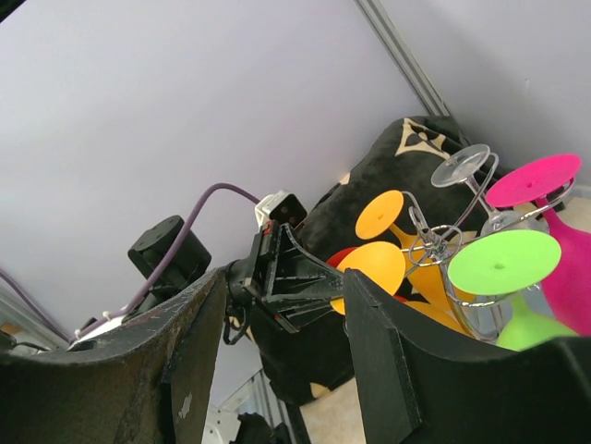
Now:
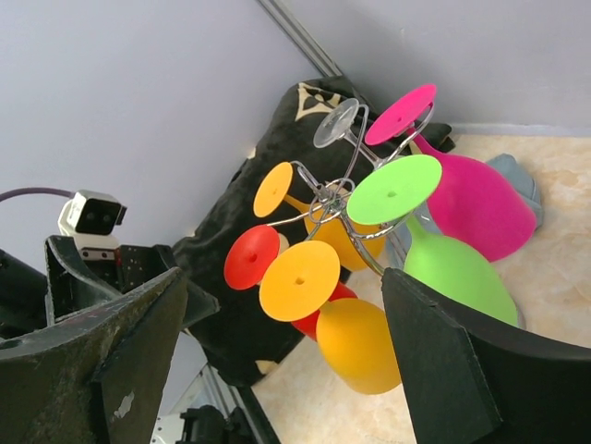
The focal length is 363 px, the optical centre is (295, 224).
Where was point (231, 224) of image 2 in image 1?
[313, 245]
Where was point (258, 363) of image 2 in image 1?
[312, 385]
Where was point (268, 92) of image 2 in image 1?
[371, 123]
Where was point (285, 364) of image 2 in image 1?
[338, 394]
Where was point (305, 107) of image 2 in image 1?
[407, 144]
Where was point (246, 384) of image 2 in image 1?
[295, 402]
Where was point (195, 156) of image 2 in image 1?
[290, 173]
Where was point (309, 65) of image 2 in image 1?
[417, 100]
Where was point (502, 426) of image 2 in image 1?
on the gripper
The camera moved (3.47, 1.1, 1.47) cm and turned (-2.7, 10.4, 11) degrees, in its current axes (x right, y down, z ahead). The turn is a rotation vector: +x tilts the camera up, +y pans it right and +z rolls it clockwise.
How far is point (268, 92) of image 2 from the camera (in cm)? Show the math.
Same point in image 1: (371, 123)
Lens distortion: small
Corrected for the turn = (371, 123) rotated by (2.7, -10.4, -11) degrees = (283, 100)
Disparity in x = 283 − 268 = 15 px
Pixels from centre = 283 − 295 = -12 px
Depth = (focal length × move right − pixels from centre × move ahead) / disparity = (363 × 3.47 − (-12) × 1.47) / 15 = (1259.61 − (-17.64)) / 15 = 1277.25 / 15 = 85.2 cm
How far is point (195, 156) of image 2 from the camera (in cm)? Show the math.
Same point in image 1: (290, 173)
Lens distortion: small
Corrected for the turn = (290, 173) rotated by (2.7, -10.4, -11) degrees = (212, 163)
Disparity in x = 212 − 195 = 17 px
Pixels from centre = 212 − 295 = -83 px
Depth = (focal length × move right − pixels from centre × move ahead) / disparity = (363 × 3.47 − (-83) × 1.47) / 17 = (1259.61 − (-122.01)) / 17 = 1381.62 / 17 = 81.3 cm
